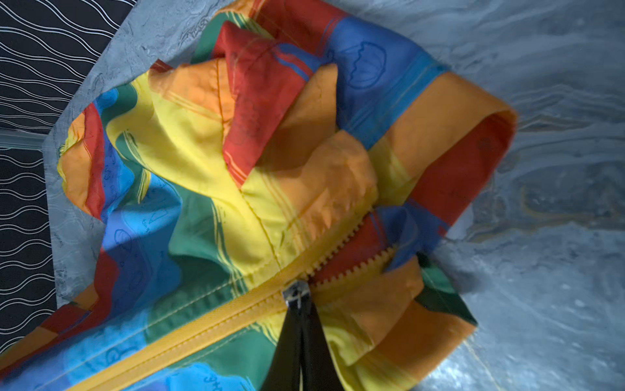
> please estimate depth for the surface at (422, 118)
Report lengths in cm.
10.6 centimetres from the camera.
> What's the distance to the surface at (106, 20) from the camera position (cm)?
33.8 centimetres or so.
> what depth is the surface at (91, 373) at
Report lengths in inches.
Depth: 4.9 inches.
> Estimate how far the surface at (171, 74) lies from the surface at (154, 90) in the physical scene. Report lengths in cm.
Straight line: 1.8 centimetres.
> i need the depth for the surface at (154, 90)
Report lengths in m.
Looks like 0.145 metres.
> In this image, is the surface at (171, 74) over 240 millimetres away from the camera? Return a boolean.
False
